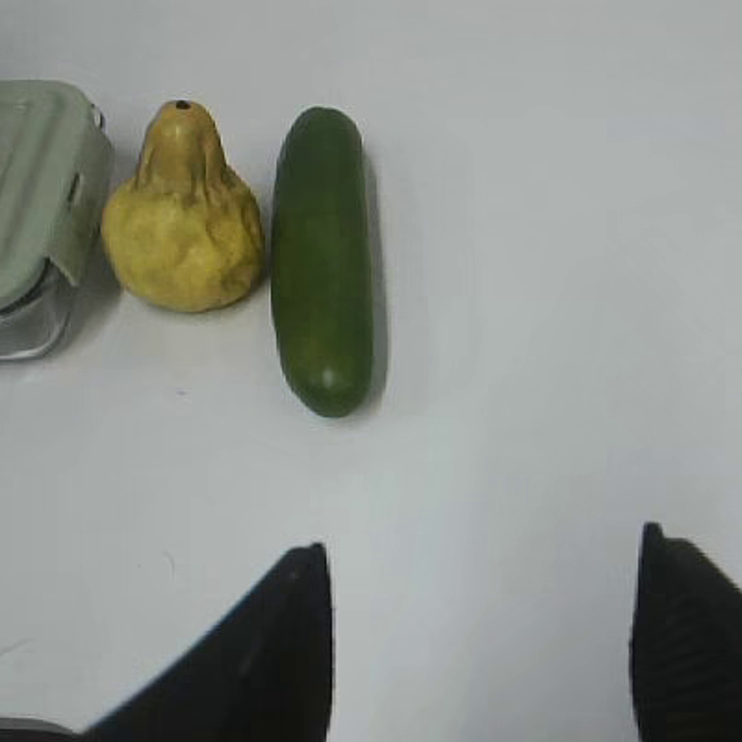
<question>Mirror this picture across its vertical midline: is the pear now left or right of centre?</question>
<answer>right</answer>
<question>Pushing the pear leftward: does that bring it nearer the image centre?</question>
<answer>no</answer>
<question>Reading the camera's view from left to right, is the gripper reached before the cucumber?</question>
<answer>no</answer>
